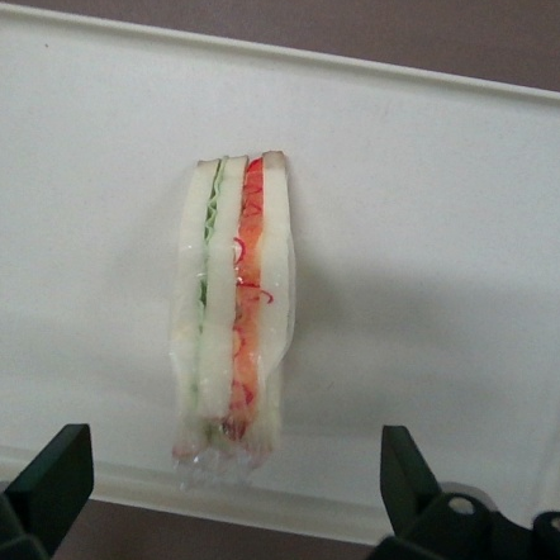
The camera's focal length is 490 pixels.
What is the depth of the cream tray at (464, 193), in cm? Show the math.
Real size ≈ 26.9 cm
Edges: (234, 522), (311, 53)
Apparent size = √((311 - 234)² + (522 - 53)²) = 475 px
Distance from the camera = focal length · real size / apparent size = 490 · 26.9 / 475 = 27.7 cm
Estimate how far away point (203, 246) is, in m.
0.208
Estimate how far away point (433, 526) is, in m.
0.097
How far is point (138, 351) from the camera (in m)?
0.284
